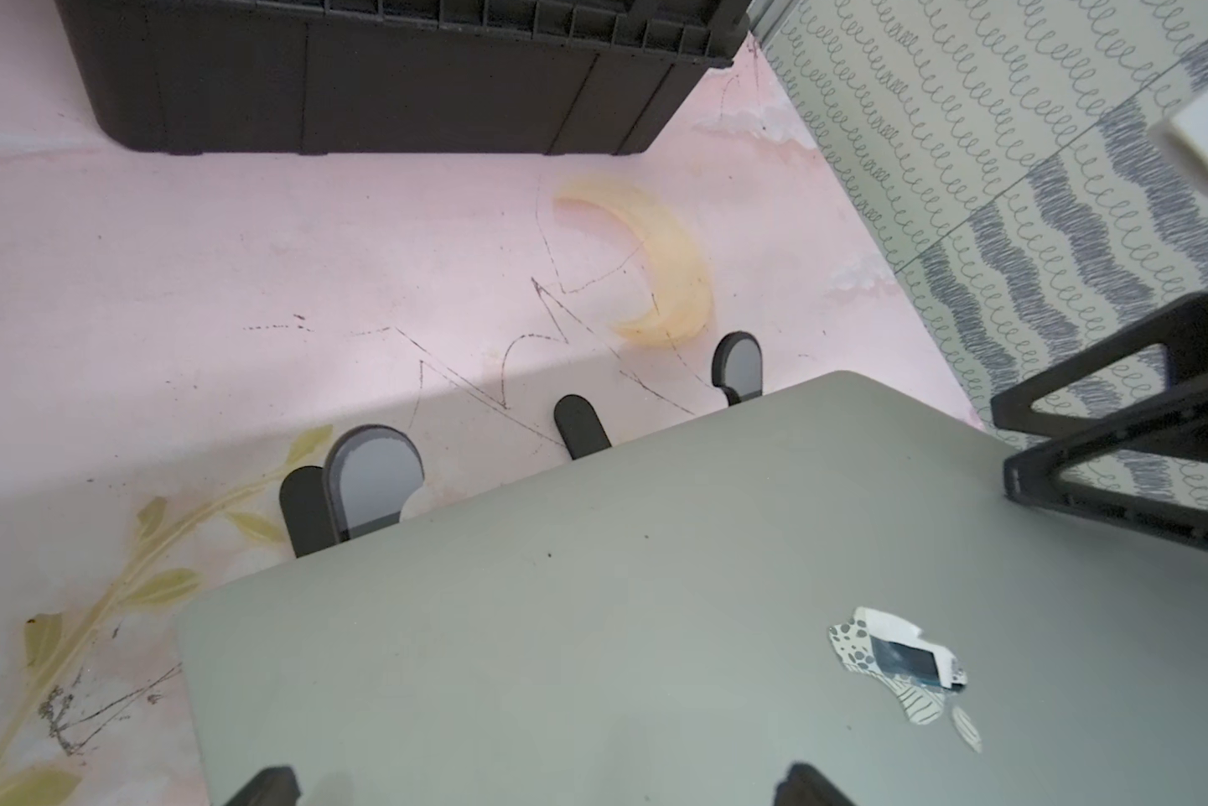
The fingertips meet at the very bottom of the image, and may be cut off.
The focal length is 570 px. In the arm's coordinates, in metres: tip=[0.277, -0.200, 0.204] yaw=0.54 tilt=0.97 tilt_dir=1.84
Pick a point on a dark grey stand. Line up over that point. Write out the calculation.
Dark grey stand: pixel (370, 485)
Going straight down, the gripper lands at: (497, 793)
Gap right in the picture ~ -0.029 m
Gap up in the picture ~ 0.076 m
Picture right, in the arm's axes = (cos(yaw), sin(yaw)) = (cos(0.54), sin(0.54)) = (0.858, 0.514)
Picture up, in the arm's axes = (-sin(yaw), cos(yaw)) = (-0.514, 0.858)
Move = gap right * picture right + gap up * picture up = -0.029 * (0.858, 0.514) + 0.076 * (-0.514, 0.858) = (-0.064, 0.050) m
New position = tip + move = (0.277, -0.200) + (-0.064, 0.050) = (0.213, -0.150) m
Length of the move = sqrt((-0.064)**2 + 0.050**2) = 0.081 m
Already lined up (within 0.02 m)? 0.081 >= 0.02, so no
